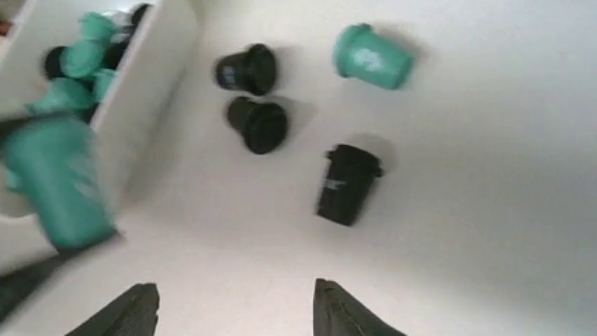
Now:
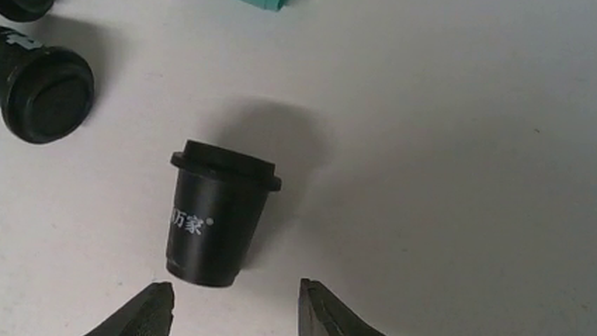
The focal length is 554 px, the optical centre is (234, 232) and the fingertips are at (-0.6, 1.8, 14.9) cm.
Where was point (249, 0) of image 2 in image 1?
[378, 84]
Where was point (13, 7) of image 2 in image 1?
[254, 87]
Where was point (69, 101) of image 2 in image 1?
[276, 131]
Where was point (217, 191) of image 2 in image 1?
[348, 170]
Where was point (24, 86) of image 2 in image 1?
[253, 118]
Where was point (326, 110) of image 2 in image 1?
[414, 141]
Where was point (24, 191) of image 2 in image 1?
[243, 181]
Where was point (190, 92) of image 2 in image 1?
[341, 131]
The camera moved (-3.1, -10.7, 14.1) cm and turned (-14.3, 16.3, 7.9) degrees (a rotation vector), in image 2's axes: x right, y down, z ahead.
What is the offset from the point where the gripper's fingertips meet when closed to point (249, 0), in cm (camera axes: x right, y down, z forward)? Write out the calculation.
Same point in image 1: (378, 84)
Lens distortion: small
Without the rotation = (378, 84) rotated by (14.3, -16.3, -7.9) degrees = (190, -81)
Shift in y = -81 - 0 = -81 px
Pixels from centre = -81 - 232 = -313 px
Depth = (focal length * move down - pixels from centre * move ahead) / shift = (554 * (-10.7) - (-313) * 14.1) / (-81) = (-5927.8 - (-4413.3)) / (-81) = -1514.5 / (-81) = 18.7 cm
Right of the camera = (x - centre x) * depth / focal length = (249 - 234) * 18.7 / 554 = 0.5 cm
Down from the camera = (y - centre y) * depth / focal length = (0 - 232) * 18.7 / 554 = -7.8 cm
From the fingertips = (right, down, depth) - fingertips = (0.5, -7.8, 18.7) - (-0.6, 1.8, 14.9) = (1.1, -9.6, 3.8) cm
If I closed now, would that point be between the fingertips? no
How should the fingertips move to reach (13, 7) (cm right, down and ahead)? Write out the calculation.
Same point in image 1: (254, 87)
Lens distortion: small
Without the rotation = (254, 87) rotated by (14.3, -16.3, -7.9) degrees = (52, -74)
Shift in y = -74 - 7 = -81 px
Pixels from centre = -74 - 232 = -306 px
Depth = (focal length * move down - pixels from centre * move ahead) / shift = (554 * (-10.7) - (-306) * 14.1) / (-81) = (-5927.8 - (-4314.6)) / (-81) = -1613.2 / (-81) = 19.9 cm
Right of the camera = (x - centre x) * depth / focal length = (13 - 234) * 19.9 / 554 = -7.9 cm
Down from the camera = (y - centre y) * depth / focal length = (7 - 232) * 19.9 / 554 = -8.1 cm
From the fingertips = (right, down, depth) - fingertips = (-7.9, -8.1, 19.9) - (-0.6, 1.8, 14.9) = (-7.3, -9.9, 5.0) cm
If I closed now, would that point be between the fingertips? no
